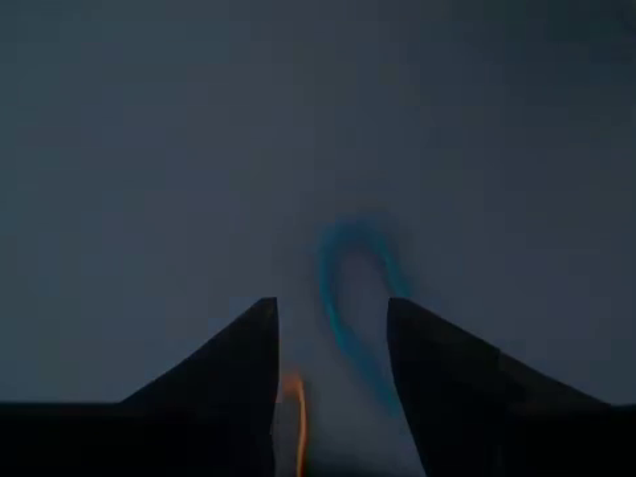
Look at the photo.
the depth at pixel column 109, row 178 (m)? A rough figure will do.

Depth: 0.17 meters.

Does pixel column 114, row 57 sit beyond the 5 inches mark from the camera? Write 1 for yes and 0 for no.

1

